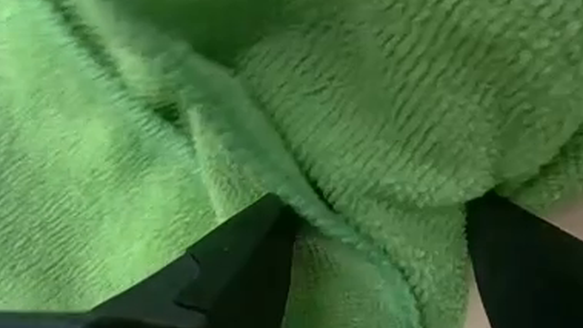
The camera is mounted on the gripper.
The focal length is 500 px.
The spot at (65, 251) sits 14.0 cm from the camera.
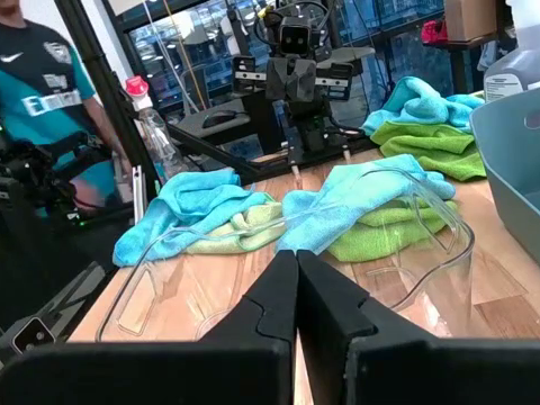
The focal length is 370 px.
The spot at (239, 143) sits 127.1 cm from the camera.
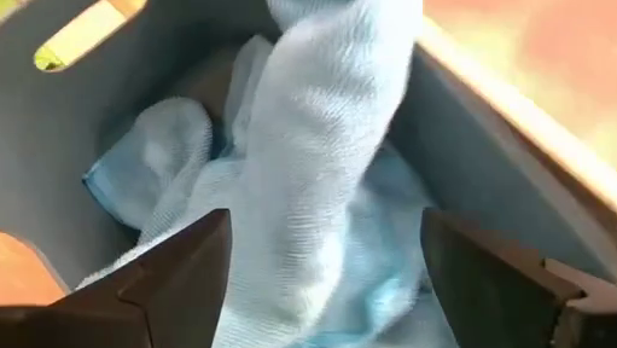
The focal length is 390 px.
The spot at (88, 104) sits 20.8 cm from the camera.
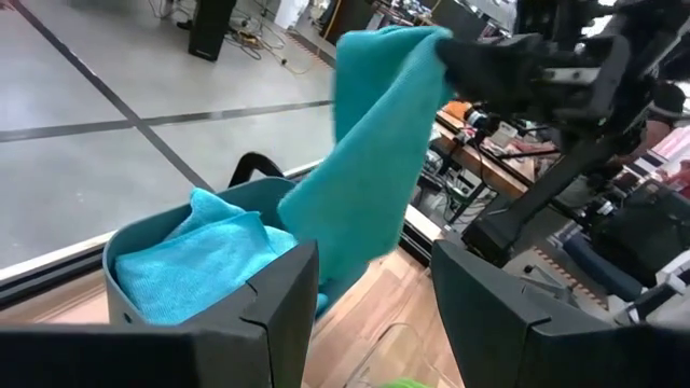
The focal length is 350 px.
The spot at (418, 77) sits 27.2 cm from the camera.
